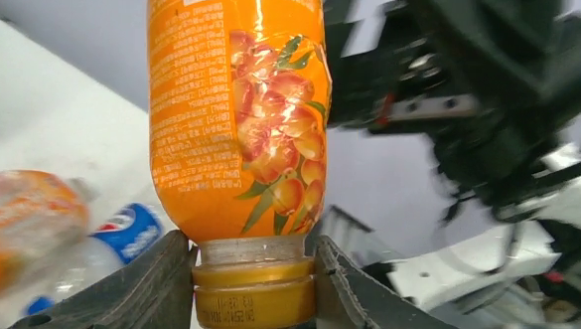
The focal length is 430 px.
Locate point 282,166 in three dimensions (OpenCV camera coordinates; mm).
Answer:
(-2, 1, 120)

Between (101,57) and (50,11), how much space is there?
0.117m

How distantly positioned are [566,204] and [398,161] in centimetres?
33.9

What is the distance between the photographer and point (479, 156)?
0.921 feet

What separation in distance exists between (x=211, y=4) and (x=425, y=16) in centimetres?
7.8

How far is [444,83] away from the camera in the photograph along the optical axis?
23.6 cm

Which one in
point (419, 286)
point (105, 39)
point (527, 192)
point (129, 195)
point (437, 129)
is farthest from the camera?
point (105, 39)

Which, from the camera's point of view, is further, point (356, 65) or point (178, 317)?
point (356, 65)

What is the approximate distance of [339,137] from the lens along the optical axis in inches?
29.42

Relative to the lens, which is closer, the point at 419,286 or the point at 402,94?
the point at 402,94

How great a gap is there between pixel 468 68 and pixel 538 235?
1.359ft

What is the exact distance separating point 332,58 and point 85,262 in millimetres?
334

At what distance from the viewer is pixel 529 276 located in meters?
0.533

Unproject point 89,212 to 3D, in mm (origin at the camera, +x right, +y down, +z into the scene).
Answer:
(-253, 60, 524)

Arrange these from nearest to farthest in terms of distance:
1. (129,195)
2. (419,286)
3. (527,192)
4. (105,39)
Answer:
(527,192) < (419,286) < (129,195) < (105,39)

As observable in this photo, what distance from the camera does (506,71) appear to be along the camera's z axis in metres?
0.171

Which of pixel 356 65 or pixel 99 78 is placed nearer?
pixel 356 65

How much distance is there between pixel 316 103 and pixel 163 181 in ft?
0.168

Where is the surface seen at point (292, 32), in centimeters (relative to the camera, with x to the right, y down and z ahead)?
(0.0, -3.8, 12.8)

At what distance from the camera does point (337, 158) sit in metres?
0.767

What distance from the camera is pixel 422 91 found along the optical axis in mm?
242

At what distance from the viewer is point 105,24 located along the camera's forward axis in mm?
746

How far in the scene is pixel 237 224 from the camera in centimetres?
12.1
